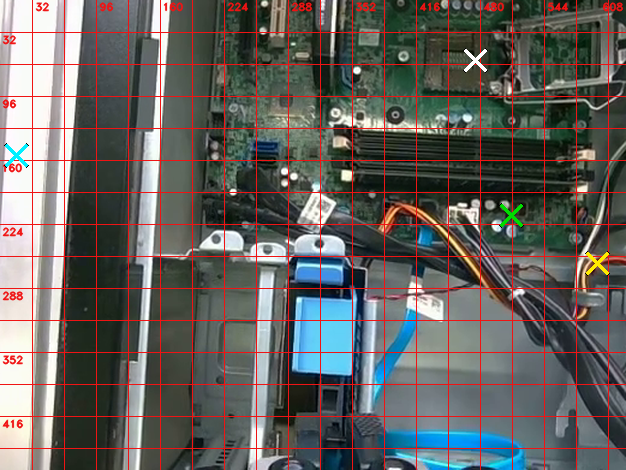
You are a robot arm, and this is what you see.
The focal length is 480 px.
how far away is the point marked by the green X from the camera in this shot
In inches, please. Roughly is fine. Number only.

12

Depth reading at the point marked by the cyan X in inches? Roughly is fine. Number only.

13

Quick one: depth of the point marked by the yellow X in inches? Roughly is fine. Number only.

11

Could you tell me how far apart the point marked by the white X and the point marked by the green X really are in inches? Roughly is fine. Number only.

4

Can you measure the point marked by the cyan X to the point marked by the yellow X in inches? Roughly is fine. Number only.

15

